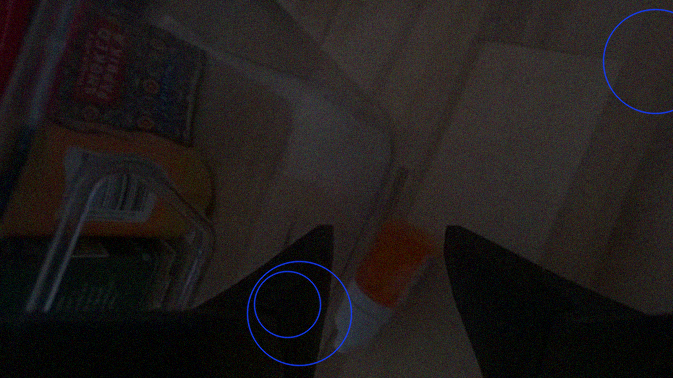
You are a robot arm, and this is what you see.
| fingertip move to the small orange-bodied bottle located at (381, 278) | left by 0.1 in, down by 0.5 in, forward by 0.1 in |
